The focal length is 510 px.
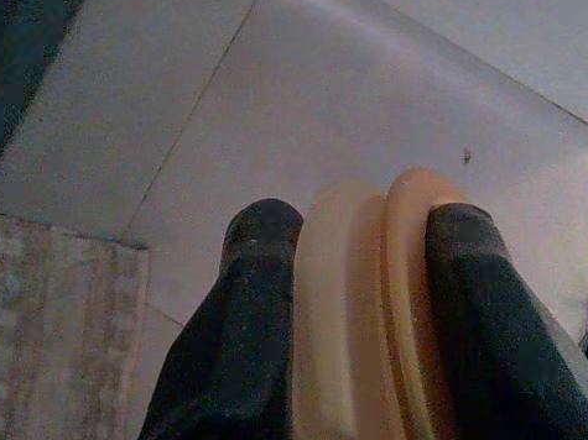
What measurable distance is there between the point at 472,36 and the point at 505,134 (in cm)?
12.5

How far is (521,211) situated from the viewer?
606mm

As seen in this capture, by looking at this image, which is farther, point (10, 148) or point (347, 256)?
point (10, 148)

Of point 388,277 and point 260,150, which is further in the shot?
point 260,150

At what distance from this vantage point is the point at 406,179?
96 millimetres

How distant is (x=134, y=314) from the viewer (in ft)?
2.121

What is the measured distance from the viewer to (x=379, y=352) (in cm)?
6.9

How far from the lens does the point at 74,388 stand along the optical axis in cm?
65.4

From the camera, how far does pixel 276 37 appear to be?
0.628 m

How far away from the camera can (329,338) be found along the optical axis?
7.0 cm

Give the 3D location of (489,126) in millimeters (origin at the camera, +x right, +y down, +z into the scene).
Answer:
(239, -114, 599)

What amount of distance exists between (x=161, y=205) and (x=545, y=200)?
1.569 feet

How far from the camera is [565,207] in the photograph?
1.967 feet

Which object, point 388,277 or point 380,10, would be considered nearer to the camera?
point 388,277

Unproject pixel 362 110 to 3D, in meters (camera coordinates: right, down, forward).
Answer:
(0.085, -0.137, 0.621)

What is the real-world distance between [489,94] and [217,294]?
603mm

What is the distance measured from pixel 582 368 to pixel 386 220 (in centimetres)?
3.6

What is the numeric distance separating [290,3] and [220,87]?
13.6 centimetres

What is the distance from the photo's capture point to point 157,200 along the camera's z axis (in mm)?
650

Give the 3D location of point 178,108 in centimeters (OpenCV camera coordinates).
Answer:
(-14.6, -14.3, 64.6)

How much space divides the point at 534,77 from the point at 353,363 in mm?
584
